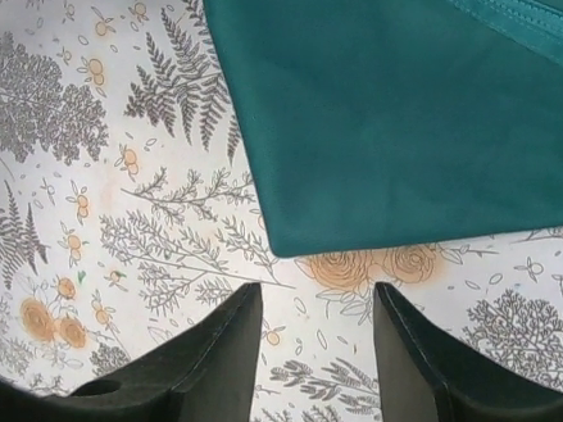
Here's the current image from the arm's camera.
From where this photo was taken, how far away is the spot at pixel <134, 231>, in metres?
approx. 0.354 m
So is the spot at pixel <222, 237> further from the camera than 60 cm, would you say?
no
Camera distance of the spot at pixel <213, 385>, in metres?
approx. 0.085 m
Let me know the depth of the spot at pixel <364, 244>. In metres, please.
approx. 0.269 m
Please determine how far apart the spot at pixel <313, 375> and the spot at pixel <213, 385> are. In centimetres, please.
approx. 24.2 cm
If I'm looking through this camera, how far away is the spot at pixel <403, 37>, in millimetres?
approx. 235 mm
